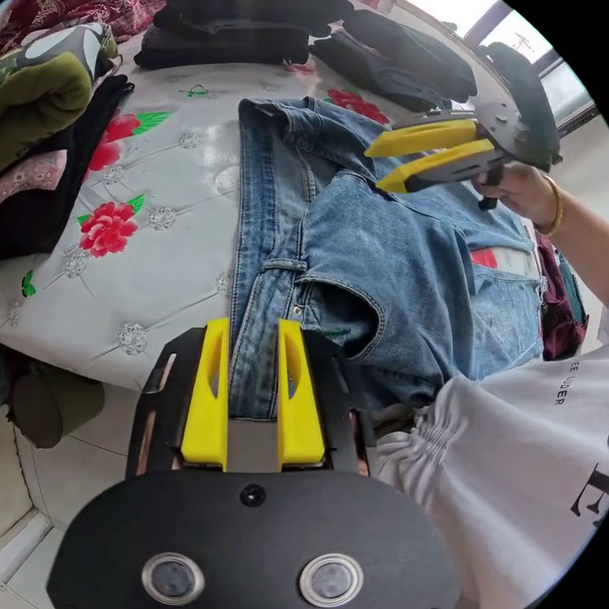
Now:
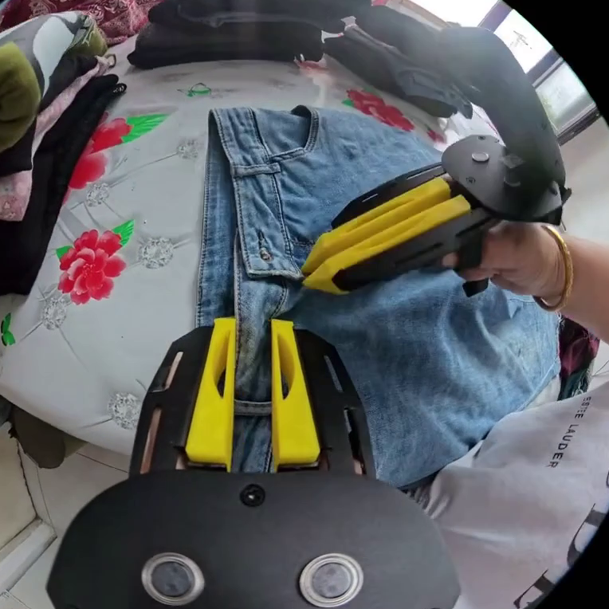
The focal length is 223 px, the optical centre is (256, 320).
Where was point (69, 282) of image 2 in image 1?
[89, 241]
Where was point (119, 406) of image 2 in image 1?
[126, 334]
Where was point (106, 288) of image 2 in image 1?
[121, 245]
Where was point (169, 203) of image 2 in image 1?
[173, 182]
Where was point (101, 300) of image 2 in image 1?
[117, 253]
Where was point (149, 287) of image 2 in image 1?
[156, 243]
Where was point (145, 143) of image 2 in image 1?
[153, 136]
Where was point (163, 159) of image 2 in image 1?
[168, 149]
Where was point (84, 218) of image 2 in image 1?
[102, 193]
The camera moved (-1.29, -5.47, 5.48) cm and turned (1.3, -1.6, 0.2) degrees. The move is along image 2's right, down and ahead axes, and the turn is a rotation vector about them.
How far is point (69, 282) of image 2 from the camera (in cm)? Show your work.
Match in image 1: (89, 241)
Lens distortion: too large to triangulate
Depth ≈ 17.9 cm
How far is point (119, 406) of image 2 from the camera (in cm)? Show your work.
Match in image 1: (126, 334)
Lens distortion: too large to triangulate
Depth ≈ 16.8 cm
